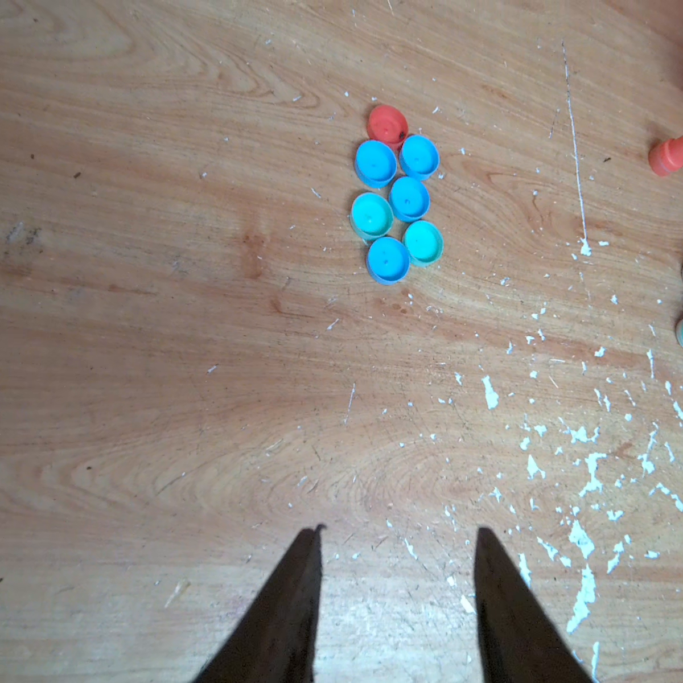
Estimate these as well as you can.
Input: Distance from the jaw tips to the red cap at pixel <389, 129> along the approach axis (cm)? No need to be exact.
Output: approx. 22 cm
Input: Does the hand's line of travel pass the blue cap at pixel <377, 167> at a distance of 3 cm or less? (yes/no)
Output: no
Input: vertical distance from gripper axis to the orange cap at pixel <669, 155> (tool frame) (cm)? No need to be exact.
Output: up 7 cm
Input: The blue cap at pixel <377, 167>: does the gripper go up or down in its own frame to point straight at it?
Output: up
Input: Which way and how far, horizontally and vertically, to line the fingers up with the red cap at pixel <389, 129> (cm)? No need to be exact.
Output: left 0 cm, then up 8 cm
